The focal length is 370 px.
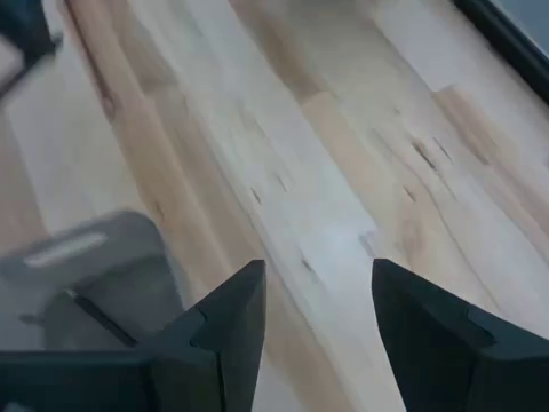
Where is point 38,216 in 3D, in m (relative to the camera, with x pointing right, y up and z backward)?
(-0.215, -0.010, -0.342)

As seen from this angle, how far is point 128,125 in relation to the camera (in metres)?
0.373

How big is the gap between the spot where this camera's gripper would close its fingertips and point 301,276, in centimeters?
21.4

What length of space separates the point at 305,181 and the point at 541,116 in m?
0.251

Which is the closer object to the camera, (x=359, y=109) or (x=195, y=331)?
(x=195, y=331)

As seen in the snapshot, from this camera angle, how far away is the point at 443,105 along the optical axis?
1.225 feet

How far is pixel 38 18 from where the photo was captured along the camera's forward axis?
28.0 cm

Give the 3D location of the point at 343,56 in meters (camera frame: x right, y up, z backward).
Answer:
(0.075, 0.160, -0.397)

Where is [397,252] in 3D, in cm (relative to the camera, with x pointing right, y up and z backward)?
(10.8, -4.1, -32.4)

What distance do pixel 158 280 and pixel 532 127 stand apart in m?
0.387

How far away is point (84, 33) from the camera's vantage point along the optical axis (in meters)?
0.414

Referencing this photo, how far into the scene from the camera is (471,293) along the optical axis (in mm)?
310

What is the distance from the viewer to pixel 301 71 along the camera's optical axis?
1.284ft

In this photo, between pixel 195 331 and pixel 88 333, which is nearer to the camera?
pixel 195 331

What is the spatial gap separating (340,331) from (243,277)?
0.775 feet

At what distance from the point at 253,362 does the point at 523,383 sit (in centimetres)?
5.5

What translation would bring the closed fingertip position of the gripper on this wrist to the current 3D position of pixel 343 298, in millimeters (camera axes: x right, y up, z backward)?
(45, -59, -203)

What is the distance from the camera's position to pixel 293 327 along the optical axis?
30.4 centimetres

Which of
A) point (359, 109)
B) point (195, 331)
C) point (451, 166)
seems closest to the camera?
point (195, 331)

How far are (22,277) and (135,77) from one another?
0.227 m

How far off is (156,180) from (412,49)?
0.302 meters

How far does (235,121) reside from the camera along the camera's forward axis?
0.372 metres

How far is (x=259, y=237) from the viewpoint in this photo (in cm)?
33.1

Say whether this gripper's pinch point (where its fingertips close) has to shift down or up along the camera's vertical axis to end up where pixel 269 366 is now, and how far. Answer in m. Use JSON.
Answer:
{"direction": "down", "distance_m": 0.109}

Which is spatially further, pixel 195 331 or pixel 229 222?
pixel 229 222

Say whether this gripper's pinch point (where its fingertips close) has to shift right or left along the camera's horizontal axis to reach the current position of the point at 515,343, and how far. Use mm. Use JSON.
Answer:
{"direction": "right", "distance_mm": 25}

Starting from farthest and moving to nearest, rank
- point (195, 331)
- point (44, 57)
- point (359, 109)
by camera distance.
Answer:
point (359, 109) > point (44, 57) > point (195, 331)
